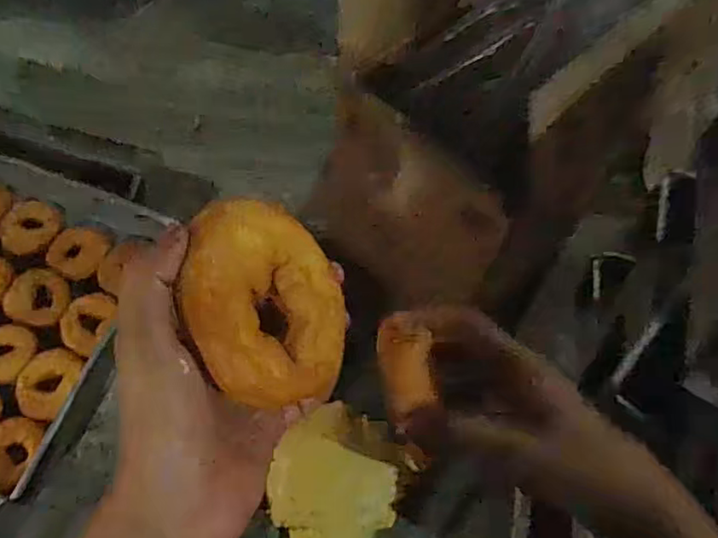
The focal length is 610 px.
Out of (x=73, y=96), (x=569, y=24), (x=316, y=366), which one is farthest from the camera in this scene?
(x=73, y=96)

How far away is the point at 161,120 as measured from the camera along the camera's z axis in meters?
1.031

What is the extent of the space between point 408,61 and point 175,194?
0.424 metres

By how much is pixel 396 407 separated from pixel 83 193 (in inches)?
26.43

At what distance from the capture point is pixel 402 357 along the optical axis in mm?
376

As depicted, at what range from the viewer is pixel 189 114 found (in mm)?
1043

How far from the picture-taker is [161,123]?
3.384 ft

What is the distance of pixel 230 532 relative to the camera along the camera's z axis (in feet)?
0.823

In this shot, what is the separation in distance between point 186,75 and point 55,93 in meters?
0.226

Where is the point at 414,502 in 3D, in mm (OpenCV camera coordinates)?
(65, 290, 763)

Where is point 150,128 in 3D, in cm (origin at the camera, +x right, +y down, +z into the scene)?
(-36.0, -24.1, 102.5)

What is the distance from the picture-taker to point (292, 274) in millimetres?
302

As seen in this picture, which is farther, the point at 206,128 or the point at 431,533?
the point at 206,128

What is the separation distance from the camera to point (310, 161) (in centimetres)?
105.7

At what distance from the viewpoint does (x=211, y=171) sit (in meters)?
1.050

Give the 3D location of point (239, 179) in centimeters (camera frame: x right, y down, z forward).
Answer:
(-21.1, -15.4, 105.1)

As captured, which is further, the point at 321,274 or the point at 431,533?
the point at 431,533

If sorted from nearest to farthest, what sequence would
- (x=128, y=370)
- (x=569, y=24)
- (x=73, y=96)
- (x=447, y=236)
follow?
(x=128, y=370), (x=569, y=24), (x=447, y=236), (x=73, y=96)

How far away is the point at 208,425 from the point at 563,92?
1.512 ft

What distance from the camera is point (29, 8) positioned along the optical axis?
1085mm

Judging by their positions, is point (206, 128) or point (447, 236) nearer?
point (447, 236)

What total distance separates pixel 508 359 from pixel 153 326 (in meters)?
0.210

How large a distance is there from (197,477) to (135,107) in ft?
3.024
